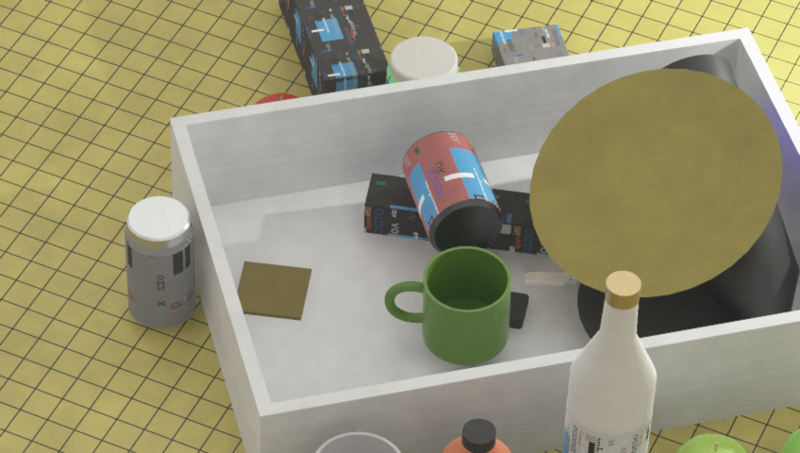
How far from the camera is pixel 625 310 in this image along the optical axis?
8.437 ft

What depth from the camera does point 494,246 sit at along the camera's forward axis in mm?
3008

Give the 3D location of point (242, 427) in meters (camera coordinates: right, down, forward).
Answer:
(-0.146, 0.186, 2.811)

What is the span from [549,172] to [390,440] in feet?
1.14

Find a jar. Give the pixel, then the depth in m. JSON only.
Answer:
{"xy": [159, 262], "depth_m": 2.855}

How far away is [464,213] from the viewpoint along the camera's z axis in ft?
9.51

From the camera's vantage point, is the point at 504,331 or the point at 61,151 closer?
the point at 504,331

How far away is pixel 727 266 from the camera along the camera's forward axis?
2841 millimetres

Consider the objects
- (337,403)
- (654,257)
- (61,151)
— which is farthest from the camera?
(61,151)

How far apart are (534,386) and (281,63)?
600 mm

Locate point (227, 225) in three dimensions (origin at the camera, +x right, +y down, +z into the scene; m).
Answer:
(-0.172, -0.001, 3.026)

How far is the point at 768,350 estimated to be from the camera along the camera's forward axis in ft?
9.22

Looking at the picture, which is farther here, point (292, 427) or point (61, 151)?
point (61, 151)

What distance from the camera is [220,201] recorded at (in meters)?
3.04

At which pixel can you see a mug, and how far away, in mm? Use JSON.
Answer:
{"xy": [460, 305], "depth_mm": 2932}

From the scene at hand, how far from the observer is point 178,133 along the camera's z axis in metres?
2.95

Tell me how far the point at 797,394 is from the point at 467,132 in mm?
446

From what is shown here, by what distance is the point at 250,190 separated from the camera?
9.982 feet

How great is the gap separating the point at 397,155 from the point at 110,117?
31.0 centimetres
